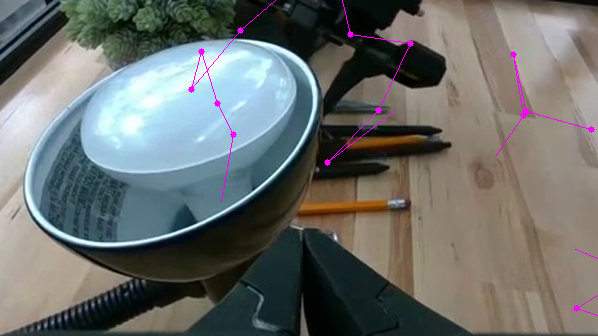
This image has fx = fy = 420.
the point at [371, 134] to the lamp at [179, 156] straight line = 27 cm
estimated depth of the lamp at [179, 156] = 15 cm
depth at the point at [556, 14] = 63 cm
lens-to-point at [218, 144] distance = 15 cm
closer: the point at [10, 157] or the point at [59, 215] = the point at [59, 215]
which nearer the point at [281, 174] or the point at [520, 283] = the point at [281, 174]
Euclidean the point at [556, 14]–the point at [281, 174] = 65 cm
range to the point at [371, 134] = 39 cm
